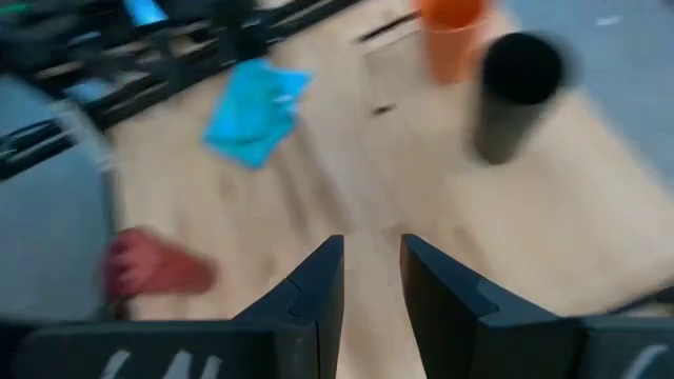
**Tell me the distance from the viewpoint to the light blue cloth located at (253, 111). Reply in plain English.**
It's roughly 26.3 inches from the lens.

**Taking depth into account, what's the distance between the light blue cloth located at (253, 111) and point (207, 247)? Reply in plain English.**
Estimated: 10.7 inches.

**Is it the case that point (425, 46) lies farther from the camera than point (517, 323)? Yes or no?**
yes

